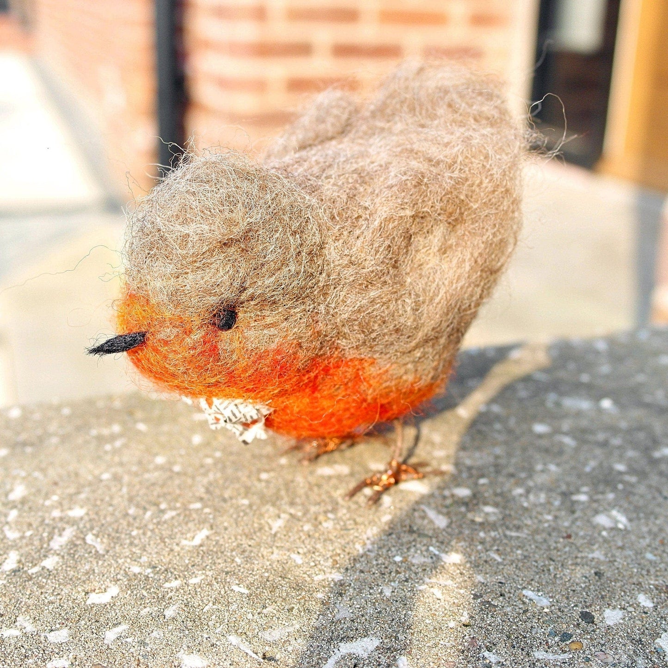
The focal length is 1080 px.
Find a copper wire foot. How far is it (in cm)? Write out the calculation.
Pixel: (392, 471)
Endpoints: (346, 498), (415, 444)
Size in pixels = √((415 - 346)² + (498 - 444)²) = 88 px
Physical size ≈ 2.0 cm
Depth = focal length · physical size / size in pixels = 1080 · 2.0 / 88 = 24.5 cm
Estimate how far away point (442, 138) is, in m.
0.226
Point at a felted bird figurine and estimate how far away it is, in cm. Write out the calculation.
Pixel: (326, 259)
Endpoints: (156, 383), (516, 122)
Size in pixels = √((516 - 156)² + (383 - 122)²) = 445 px
Physical size ≈ 9.0 cm
Depth = focal length · physical size / size in pixels = 1080 · 9.0 / 445 = 21.8 cm
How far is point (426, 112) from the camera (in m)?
0.239
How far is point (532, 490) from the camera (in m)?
0.254
